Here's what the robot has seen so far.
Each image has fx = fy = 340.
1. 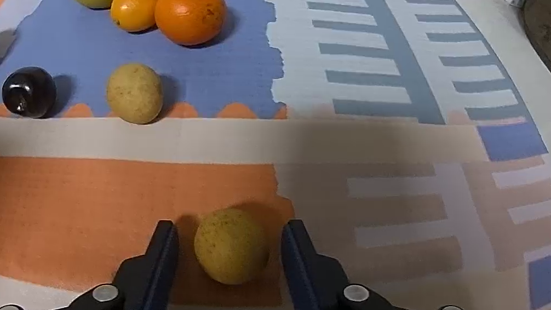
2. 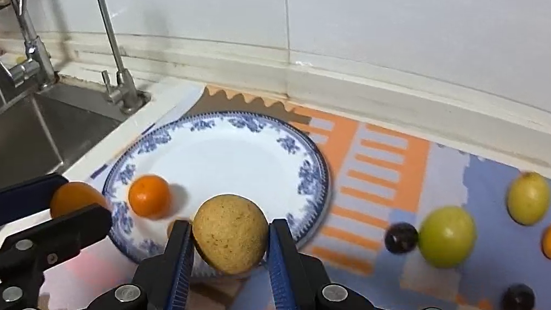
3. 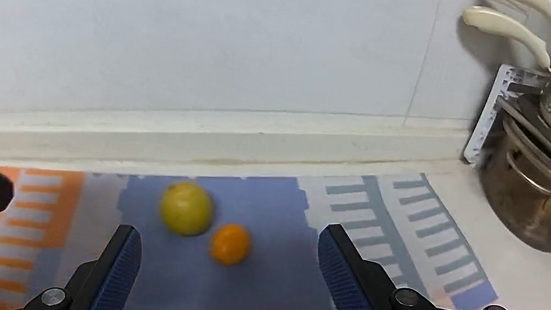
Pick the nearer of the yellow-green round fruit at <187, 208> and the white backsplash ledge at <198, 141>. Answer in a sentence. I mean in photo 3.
For the yellow-green round fruit at <187, 208> versus the white backsplash ledge at <198, 141>, closer to the camera is the yellow-green round fruit.
